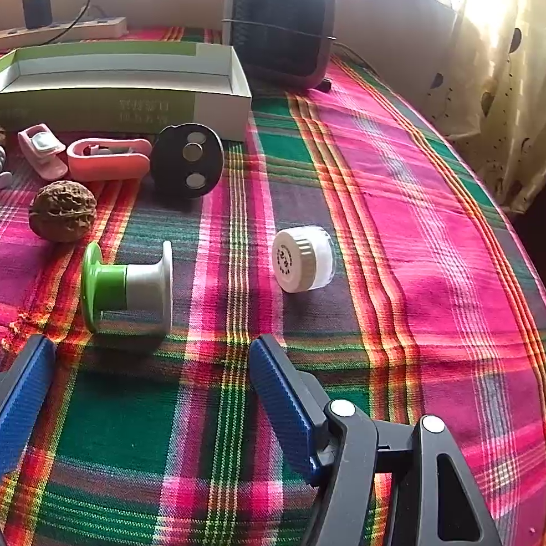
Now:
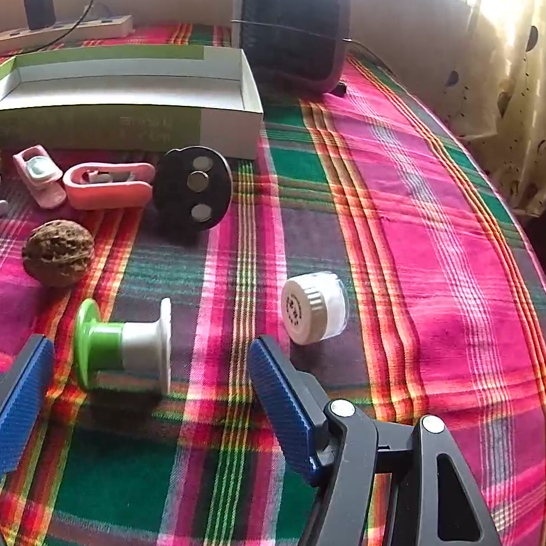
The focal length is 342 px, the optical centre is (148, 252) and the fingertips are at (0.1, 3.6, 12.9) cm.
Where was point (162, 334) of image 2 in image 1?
[165, 271]
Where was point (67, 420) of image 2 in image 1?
[71, 363]
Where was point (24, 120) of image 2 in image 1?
[27, 103]
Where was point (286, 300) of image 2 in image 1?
[277, 252]
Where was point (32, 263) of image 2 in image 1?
[39, 218]
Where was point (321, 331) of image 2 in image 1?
[310, 278]
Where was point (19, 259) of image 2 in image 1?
[23, 222]
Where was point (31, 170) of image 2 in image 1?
[36, 143]
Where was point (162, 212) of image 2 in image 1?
[159, 182]
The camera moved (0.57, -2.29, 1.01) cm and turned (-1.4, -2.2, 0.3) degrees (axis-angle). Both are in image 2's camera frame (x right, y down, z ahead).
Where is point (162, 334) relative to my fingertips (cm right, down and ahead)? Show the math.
Same point in image 1: (165, 271)
Lens distortion: small
Without the rotation = (165, 271) rotated by (1.4, 2.2, -0.3) degrees = (178, 263)
Parallax in y = 263 − 334 = -71 px
Pixels from centre = 263 − 252 = 11 px
Depth = (focal length × move down − pixels from centre × move ahead) / parallax = (342 × (-2.29) − 11 × 1.01) / (-71) = (-783.18 − 11.11) / (-71) = -794.29 / (-71) = 11.2 cm
Right of the camera = (x − centre x) × depth / focal length = (162 − 148) × 11.2 / 342 = 0.5 cm
Down from the camera = (y − centre y) × depth / focal length = (334 − 252) × 11.2 / 342 = 2.7 cm
From the fingertips = (right, down, depth) − fingertips = (0.5, 2.7, 11.2) − (0.1, 3.6, 12.9) = (0.4, -0.9, -1.7) cm
Would the fingertips close on that exact spot? maybe
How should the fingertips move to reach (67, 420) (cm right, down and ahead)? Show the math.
Same point in image 1: (71, 363)
Lens distortion: too large to triangulate
Depth ≈ 11.2 cm
Right of the camera ≈ -3.0 cm
Down from the camera ≈ 6.1 cm
From the fingertips = (right, down, depth) − fingertips = (-3.0, 6.1, 11.2) − (0.1, 3.6, 12.9) = (-3.1, 2.5, -1.7) cm
Would the fingertips close on that exact spot? no
